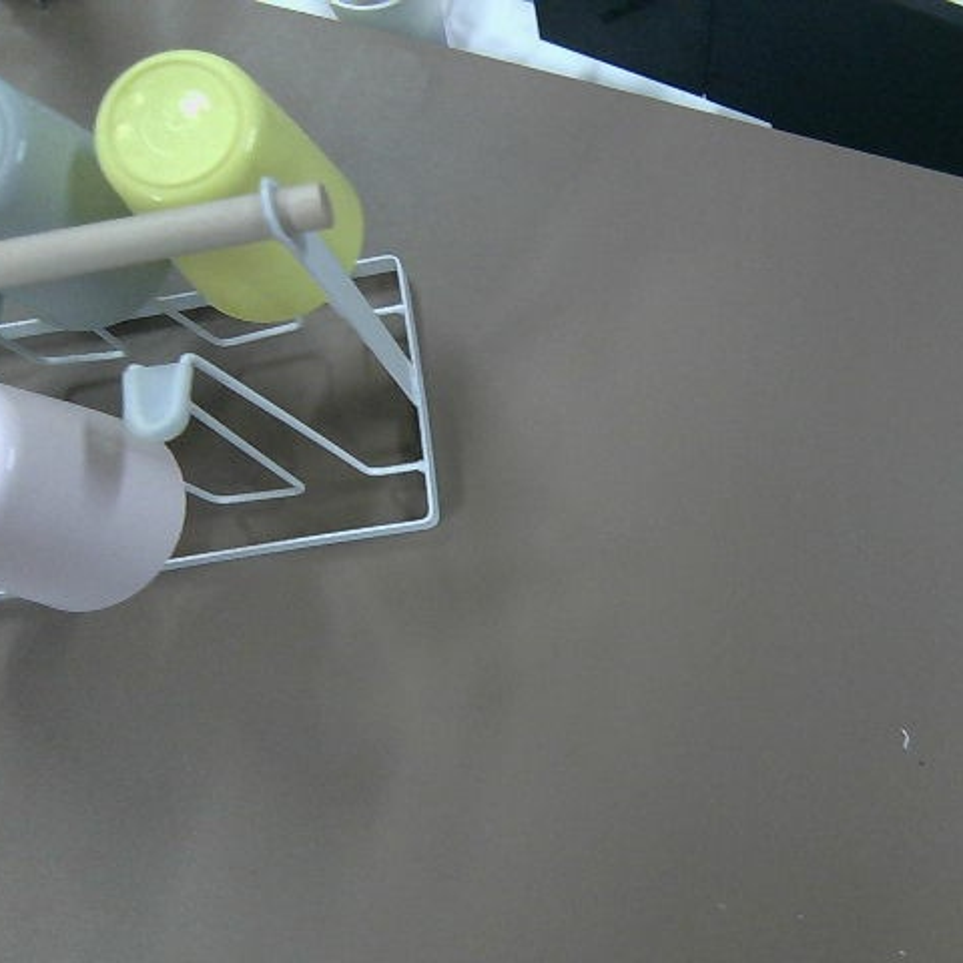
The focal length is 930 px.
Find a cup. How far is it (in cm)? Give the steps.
Position in the image: (63, 506)
Edges: (20, 595), (74, 406)
Size in the image = sqrt((74 - 20)**2 + (595 - 406)**2) = 197 px
Real size ~ 6.6 cm
Distance from the camera = focal length * real size / size in the image = 930 * 6.6 / 197 = 31.2 cm
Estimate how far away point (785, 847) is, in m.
0.391
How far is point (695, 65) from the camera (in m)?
0.514
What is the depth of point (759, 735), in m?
0.401
